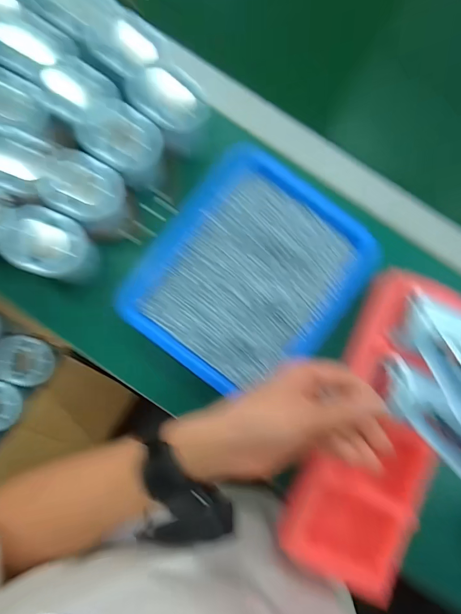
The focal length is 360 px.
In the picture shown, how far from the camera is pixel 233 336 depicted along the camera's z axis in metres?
0.36

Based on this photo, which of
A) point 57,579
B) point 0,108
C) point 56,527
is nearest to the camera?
point 57,579

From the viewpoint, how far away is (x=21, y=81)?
33.4 cm

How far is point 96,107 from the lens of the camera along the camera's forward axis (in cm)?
33.4

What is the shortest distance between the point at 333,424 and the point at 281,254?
0.18m

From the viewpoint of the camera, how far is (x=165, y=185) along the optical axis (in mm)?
384

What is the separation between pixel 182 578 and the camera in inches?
9.47

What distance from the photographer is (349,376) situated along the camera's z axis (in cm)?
29.4

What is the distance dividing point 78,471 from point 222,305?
209 mm

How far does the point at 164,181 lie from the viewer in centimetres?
38.3

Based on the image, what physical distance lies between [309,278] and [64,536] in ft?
1.04

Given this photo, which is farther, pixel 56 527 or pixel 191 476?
pixel 56 527

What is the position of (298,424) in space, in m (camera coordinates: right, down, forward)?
(0.053, 0.090, 0.273)

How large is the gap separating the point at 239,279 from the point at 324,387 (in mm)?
137

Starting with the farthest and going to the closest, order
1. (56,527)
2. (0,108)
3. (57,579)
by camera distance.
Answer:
(0,108) → (56,527) → (57,579)

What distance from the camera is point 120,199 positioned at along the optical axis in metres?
0.34

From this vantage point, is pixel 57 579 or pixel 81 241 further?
pixel 81 241

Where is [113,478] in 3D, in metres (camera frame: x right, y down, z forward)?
(-0.113, 0.166, 0.344)

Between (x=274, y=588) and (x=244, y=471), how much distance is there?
0.12m

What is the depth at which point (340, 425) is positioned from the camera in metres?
0.27

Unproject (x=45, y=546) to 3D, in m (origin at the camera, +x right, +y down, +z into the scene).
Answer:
(-0.148, 0.192, 0.286)

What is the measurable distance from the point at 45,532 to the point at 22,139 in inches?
13.46
